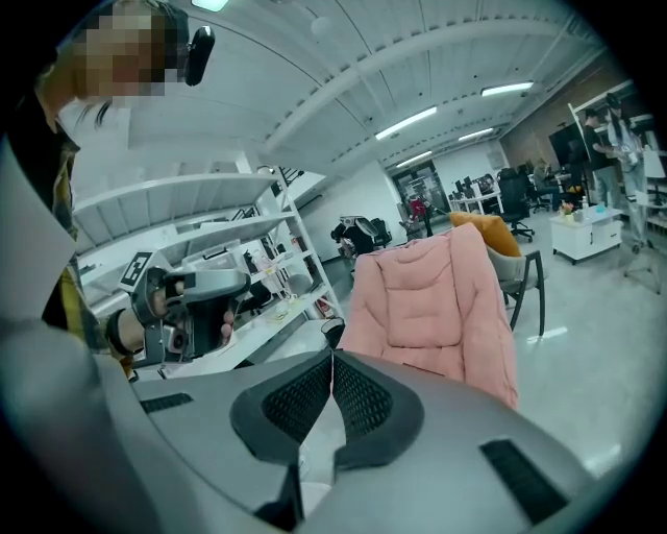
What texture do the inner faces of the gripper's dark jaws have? A grid of small raised bumps or holes
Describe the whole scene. A gripper is in the foreground of a bright, open workspace with a white ceiling and a shiny pale floor, facing a pink padded chair. On the left, a person in a checked shirt holds a grey device near white shelves. Farther back there are office chairs, desks, a white cabinet and a few people standing.
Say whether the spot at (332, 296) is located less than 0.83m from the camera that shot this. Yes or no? no
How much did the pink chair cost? The photo doesn't show what the pink chair cost, so I can't tell.
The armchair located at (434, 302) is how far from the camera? 0.64m
